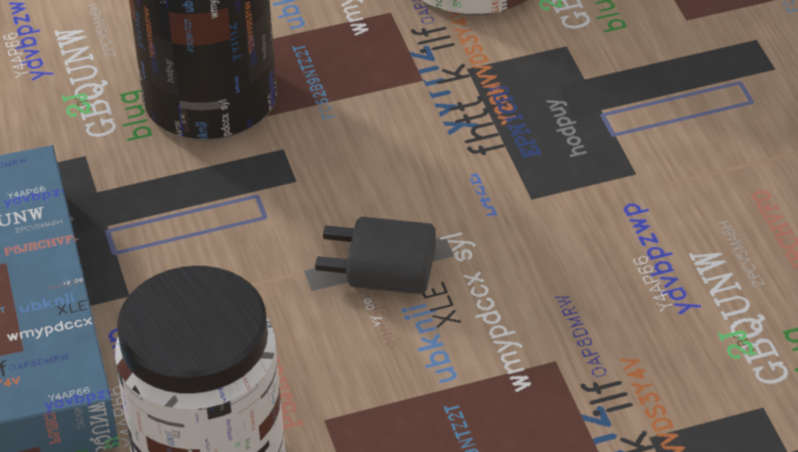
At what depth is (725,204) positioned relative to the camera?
1.229 meters

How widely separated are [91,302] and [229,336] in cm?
18.2

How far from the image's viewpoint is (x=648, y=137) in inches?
49.80

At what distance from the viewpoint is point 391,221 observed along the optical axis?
3.924 ft

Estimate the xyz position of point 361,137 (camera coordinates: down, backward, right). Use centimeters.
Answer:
(-4.8, -127.0, -2.0)

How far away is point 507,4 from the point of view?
52.32 inches

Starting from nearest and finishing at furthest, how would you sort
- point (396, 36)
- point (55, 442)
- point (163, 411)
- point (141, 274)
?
point (163, 411) < point (55, 442) < point (141, 274) < point (396, 36)

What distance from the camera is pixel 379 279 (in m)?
1.181

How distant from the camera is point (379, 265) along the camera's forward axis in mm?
1177

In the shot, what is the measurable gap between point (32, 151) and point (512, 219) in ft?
0.828

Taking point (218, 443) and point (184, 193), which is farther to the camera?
point (184, 193)

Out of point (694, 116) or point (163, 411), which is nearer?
point (163, 411)

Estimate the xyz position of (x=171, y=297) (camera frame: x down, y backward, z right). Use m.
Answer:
(0.032, -1.046, -0.102)

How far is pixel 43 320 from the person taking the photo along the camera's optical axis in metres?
1.135

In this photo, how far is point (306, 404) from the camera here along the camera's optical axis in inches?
44.94

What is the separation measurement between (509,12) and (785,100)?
167mm

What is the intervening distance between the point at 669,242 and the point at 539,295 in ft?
0.253

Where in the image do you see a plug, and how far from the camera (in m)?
[384,254], 1.180 m
